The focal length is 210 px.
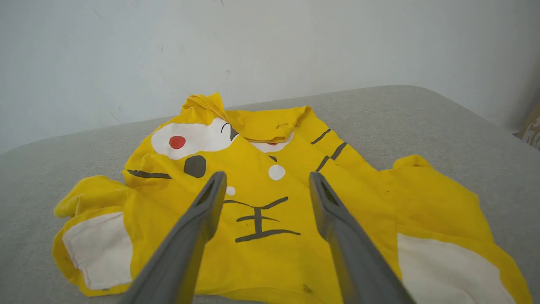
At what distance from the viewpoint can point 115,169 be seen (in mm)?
289

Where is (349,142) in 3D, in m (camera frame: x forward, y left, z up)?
(0.270, -0.104, 0.011)

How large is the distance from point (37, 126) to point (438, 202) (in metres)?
1.04

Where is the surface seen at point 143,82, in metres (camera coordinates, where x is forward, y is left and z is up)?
(0.574, 0.347, 0.187)

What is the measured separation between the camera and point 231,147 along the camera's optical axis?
0.822 ft

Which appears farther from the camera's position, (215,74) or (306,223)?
(215,74)

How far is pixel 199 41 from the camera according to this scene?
511 millimetres

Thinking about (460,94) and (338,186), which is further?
(460,94)

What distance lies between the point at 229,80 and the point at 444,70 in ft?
1.89

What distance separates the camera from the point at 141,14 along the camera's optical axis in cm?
47.7

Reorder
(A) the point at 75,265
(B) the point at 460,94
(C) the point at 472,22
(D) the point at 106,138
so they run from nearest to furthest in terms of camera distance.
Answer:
(A) the point at 75,265 → (D) the point at 106,138 → (C) the point at 472,22 → (B) the point at 460,94

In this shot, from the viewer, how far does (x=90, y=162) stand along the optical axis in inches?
12.62

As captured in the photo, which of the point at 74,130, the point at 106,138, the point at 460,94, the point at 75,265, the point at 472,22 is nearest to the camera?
the point at 75,265

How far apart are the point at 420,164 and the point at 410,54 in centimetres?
48.4

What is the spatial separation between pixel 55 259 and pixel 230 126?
0.21m

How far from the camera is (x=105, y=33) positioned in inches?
19.71

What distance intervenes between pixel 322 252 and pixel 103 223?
0.18m

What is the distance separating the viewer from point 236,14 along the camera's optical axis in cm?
47.6

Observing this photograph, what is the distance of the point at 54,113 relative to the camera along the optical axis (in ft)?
2.08

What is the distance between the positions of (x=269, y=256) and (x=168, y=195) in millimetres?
129

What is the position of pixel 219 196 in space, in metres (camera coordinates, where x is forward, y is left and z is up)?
(0.091, 0.021, -0.020)

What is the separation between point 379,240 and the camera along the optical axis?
0.508 ft

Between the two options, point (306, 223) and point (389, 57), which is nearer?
point (306, 223)
